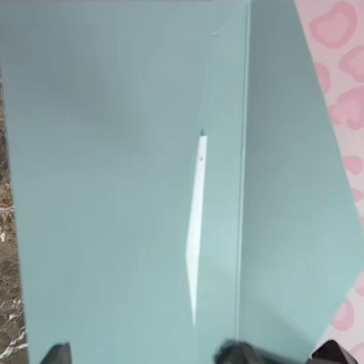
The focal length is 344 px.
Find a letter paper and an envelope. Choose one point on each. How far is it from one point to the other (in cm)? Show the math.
Letter paper: pixel (197, 227), depth ≈ 16.0 cm
Envelope: pixel (125, 206), depth ≈ 15.6 cm
Gap across the image ≈ 3.4 cm
Depth gap = 16.0 − 15.6 = 0.4 cm
Total distance = √(gap across the image² + depth gap²) = √(3.4² + 0.4²) = 3.4 cm
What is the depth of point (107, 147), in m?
0.15
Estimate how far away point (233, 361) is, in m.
0.09
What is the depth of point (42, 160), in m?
0.15
